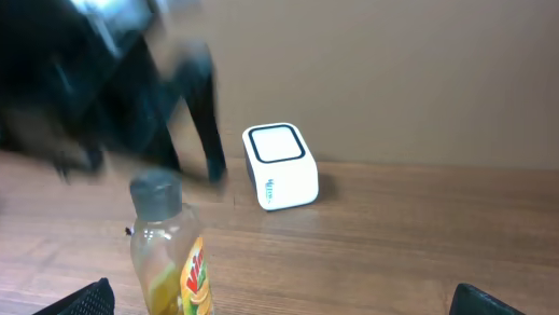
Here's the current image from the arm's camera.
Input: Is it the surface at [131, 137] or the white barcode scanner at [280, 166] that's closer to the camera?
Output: the surface at [131, 137]
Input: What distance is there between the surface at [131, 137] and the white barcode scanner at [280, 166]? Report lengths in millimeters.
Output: 350 mm
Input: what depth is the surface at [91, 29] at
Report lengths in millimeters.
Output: 144 mm
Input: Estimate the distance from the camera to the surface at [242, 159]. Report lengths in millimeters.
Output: 661 mm
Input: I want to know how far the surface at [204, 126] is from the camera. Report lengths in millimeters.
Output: 181 mm
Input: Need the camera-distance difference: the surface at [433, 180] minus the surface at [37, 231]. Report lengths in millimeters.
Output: 72 mm
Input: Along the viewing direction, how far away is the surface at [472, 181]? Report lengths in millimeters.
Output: 534 mm
